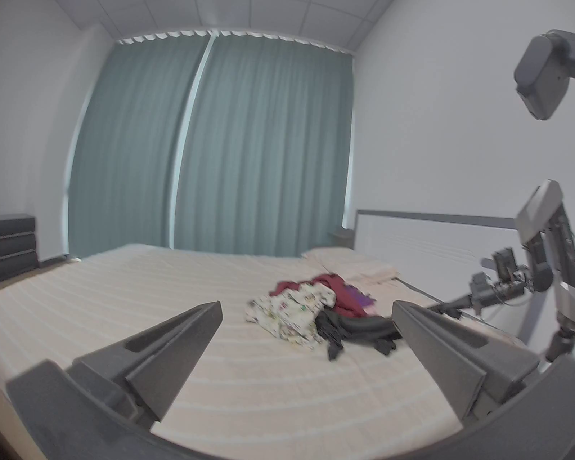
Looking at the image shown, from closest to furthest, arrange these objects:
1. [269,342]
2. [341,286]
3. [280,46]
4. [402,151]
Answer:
[269,342], [341,286], [402,151], [280,46]

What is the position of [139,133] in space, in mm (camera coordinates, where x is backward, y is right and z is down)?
(-1532, -1588, -967)

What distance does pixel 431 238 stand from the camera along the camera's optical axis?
31.61 inches

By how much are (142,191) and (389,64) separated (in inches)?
103.15

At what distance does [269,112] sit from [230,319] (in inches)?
73.16

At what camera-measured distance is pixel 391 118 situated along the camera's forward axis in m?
1.146

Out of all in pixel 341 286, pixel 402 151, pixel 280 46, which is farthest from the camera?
pixel 280 46

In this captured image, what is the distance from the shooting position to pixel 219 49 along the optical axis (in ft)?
4.958

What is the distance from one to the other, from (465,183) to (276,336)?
1.006 m

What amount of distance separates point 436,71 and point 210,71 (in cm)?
211.7

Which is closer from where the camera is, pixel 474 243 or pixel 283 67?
pixel 474 243

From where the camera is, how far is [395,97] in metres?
1.067

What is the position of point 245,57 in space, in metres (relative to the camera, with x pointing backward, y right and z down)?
(-1.570, -0.530, -1.914)

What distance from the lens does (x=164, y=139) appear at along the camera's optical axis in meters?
1.587

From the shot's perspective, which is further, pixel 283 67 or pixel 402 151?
pixel 283 67

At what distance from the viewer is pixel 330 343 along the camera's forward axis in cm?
52.5

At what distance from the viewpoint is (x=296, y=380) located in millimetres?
402

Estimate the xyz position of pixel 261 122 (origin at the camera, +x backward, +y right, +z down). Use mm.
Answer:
(-1711, -285, -1085)

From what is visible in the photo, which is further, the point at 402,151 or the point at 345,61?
the point at 345,61

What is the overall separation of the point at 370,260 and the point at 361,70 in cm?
206.9

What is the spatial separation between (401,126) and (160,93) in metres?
2.378

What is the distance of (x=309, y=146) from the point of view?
5.957 ft

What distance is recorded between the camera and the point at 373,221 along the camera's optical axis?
4.454 ft
